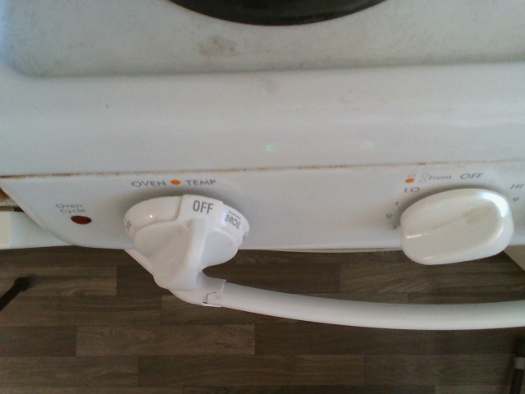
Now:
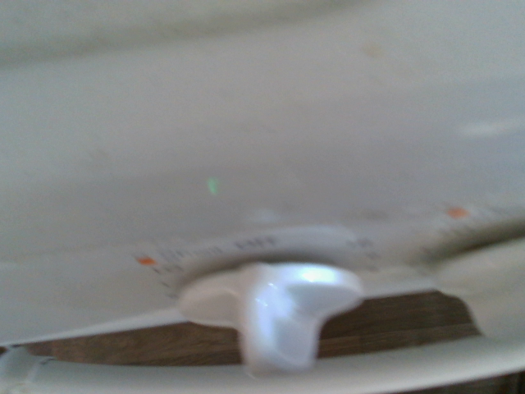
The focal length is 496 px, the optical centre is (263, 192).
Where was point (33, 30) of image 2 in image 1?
[399, 55]
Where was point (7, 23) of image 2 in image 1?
[387, 50]
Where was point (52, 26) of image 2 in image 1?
[408, 54]
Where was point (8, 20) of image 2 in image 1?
[388, 49]
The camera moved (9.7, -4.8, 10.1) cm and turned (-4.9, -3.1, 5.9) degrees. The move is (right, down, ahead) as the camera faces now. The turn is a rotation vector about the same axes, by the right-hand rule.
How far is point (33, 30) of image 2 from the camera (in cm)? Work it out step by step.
In image 1: (399, 55)
Lens distortion: small
With the camera's turn undone = (399, 55) rotated by (4.9, 3.1, -5.9) degrees = (415, -10)
Shift in x = 415 - 33 = 382 px
Pixels from centre = 415 - 263 = 152 px
Depth = (focal length * move right - pixels from centre * move ahead) / shift = (496 * 9.7 - 152 * 10.1) / 382 = (4811.2 - 1535.2) / 382 = 3276 / 382 = 8.6 cm
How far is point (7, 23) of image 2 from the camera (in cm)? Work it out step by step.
In image 1: (387, 50)
Lens distortion: small
With the camera's turn undone = (387, 50) rotated by (4.9, 3.1, -5.9) degrees = (402, -14)
Shift in x = 402 - 7 = 395 px
Pixels from centre = 402 - 263 = 139 px
Depth = (focal length * move right - pixels from centre * move ahead) / shift = (496 * 9.7 - 139 * 10.1) / 395 = (4811.2 - 1403.9) / 395 = 3407.3 / 395 = 8.6 cm
